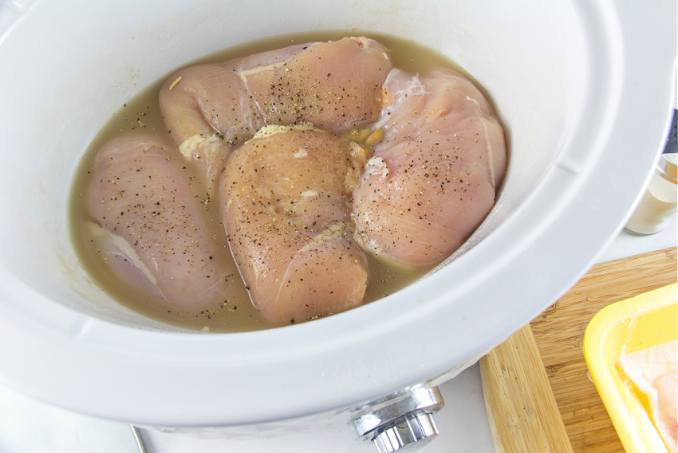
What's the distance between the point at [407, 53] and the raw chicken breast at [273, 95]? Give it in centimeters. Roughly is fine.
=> Around 10 cm.
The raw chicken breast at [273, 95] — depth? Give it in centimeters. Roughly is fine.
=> Around 42 cm.
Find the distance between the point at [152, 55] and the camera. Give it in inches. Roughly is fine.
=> Around 17 in.
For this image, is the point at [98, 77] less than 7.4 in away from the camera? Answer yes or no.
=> No.
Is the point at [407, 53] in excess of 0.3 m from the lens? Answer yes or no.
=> Yes.
